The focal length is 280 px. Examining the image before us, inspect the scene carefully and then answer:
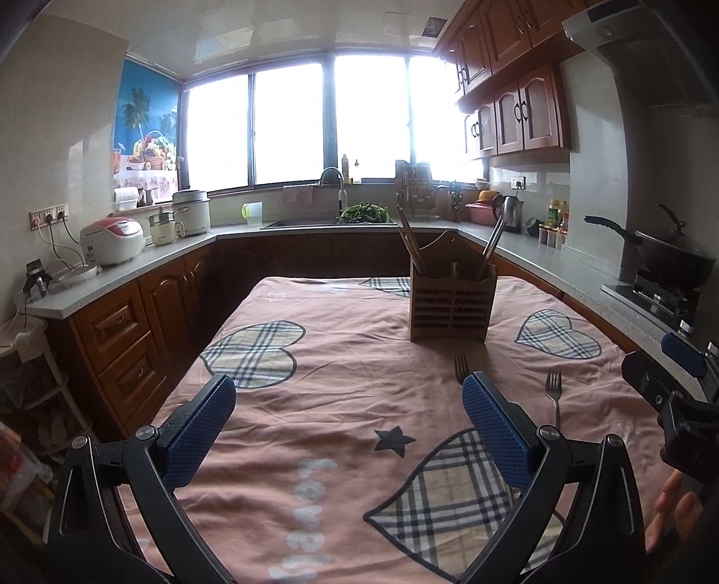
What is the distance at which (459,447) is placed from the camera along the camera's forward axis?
0.25 metres

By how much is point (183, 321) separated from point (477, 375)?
1382mm

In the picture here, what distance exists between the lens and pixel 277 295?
67.1 cm

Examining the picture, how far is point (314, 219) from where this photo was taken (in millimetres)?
1946

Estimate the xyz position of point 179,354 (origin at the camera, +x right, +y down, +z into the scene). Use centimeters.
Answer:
(-79.8, 28.7, 113.8)

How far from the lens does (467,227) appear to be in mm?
1473

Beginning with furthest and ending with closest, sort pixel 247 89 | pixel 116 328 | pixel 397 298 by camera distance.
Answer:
pixel 247 89, pixel 116 328, pixel 397 298

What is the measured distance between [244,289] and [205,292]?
0.879 ft

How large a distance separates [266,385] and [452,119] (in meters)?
2.32

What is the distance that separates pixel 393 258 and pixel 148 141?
2.02 meters

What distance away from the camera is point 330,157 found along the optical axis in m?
2.01

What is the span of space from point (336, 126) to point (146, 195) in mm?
1533

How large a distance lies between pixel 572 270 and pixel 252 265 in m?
1.57

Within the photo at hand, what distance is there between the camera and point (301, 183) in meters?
2.06

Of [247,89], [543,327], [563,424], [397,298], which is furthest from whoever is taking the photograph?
[247,89]

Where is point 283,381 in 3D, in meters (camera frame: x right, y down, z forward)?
(-0.086, 0.118, 0.362)

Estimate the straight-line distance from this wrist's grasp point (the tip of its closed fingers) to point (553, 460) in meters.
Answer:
0.10

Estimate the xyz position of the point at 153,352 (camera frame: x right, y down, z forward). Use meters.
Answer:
(-0.808, 0.243, 0.943)

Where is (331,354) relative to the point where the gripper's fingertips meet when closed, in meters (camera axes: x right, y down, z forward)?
(-0.022, 0.058, 0.295)

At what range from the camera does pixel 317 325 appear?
0.52m

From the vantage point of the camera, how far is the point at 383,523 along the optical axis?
0.17 metres

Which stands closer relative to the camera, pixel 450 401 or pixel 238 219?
pixel 450 401

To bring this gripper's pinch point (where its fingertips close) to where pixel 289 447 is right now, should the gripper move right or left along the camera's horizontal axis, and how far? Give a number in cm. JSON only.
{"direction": "left", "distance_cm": 5.9}

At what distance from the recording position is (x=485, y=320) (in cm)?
43.5

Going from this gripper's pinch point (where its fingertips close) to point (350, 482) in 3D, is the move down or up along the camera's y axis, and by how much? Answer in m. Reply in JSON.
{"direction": "down", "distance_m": 0.142}

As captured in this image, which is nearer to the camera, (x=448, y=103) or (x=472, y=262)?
(x=472, y=262)

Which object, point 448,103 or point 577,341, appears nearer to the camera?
point 577,341
